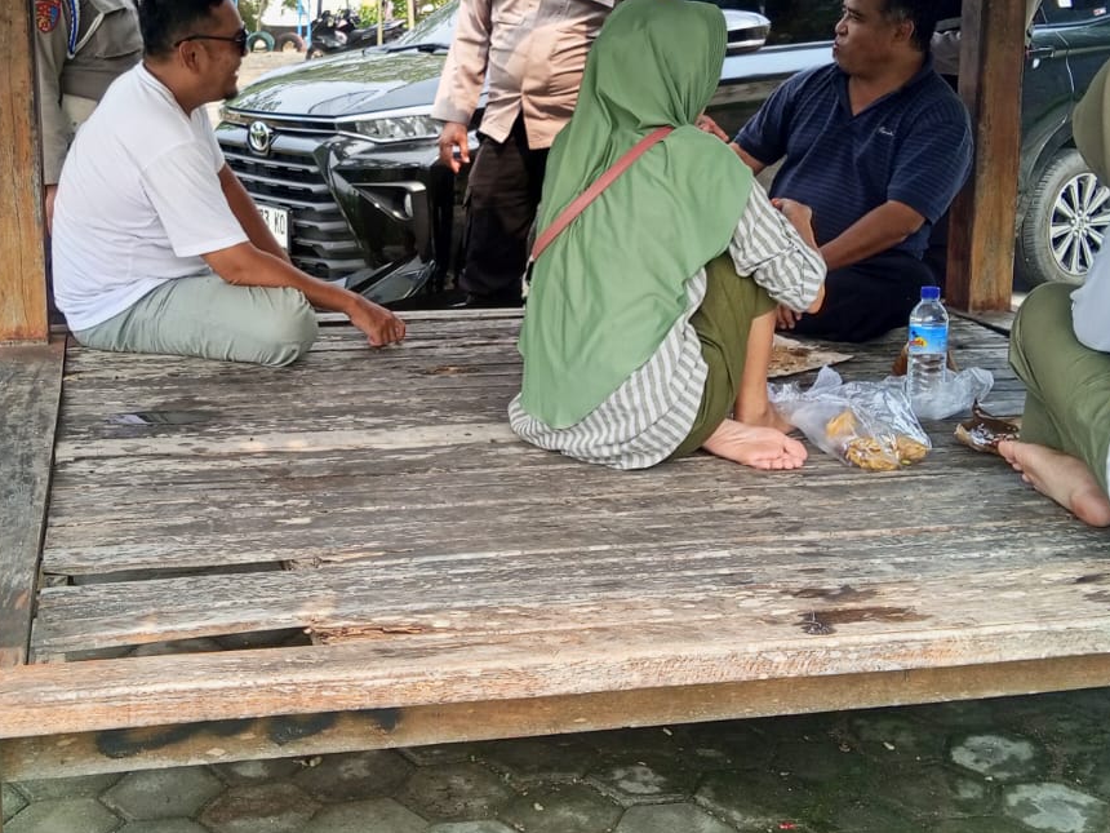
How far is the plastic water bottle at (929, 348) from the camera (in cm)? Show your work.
Edge pixels: (926, 285), (925, 393)
Actual size: about 27.7 cm
Size in the image = sqrt((926 - 925)^2 + (393 - 285)^2) = 108 px
Focal length: about 1470 px
Distance = focal length * actual size / size in the image = 1470 * 27.7 / 108 = 377.0 cm
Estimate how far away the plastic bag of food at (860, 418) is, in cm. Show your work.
Edge pixels: (770, 398), (927, 436)
Actual size: about 36.9 cm
Size in the image = sqrt((927 - 770)^2 + (436 - 398)^2) = 162 px
Distance = focal length * actual size / size in the image = 1470 * 36.9 / 162 = 334.8 cm
